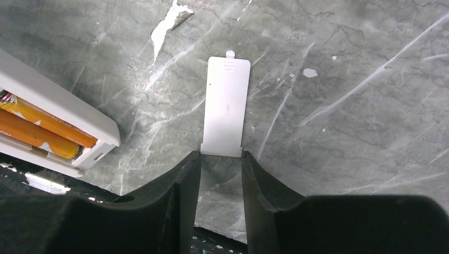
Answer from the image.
The lateral move that lines the hand up with the orange battery near (17, 128) is 4 in left.
The orange battery near (17, 128) has a depth from the camera of 4 in.
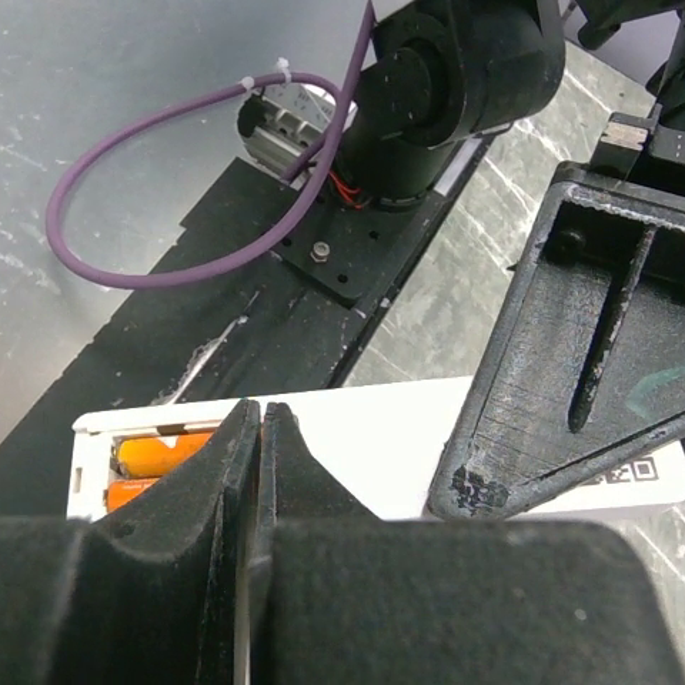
The lateral move that lines the hand up with the orange battery near (149, 455) is 1 in left.
The orange battery near (149, 455) has a depth from the camera of 6 in.
